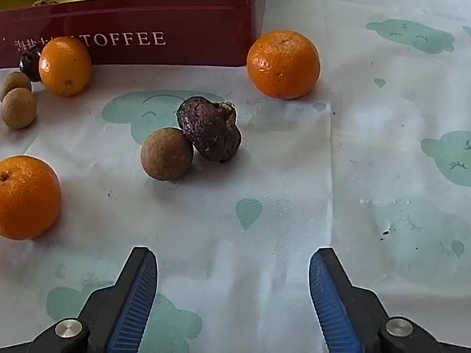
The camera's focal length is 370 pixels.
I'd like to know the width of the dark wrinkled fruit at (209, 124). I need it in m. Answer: About 0.026 m
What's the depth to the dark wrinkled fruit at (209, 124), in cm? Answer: About 16.5 cm
